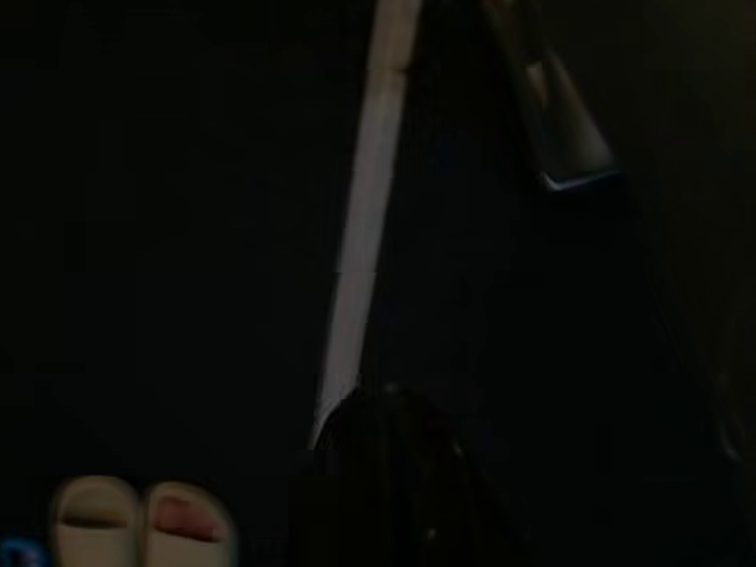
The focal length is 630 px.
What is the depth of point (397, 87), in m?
0.516
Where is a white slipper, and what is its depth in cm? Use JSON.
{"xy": [94, 506], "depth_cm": 69.0}
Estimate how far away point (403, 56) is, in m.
0.507
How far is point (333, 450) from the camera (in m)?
0.080
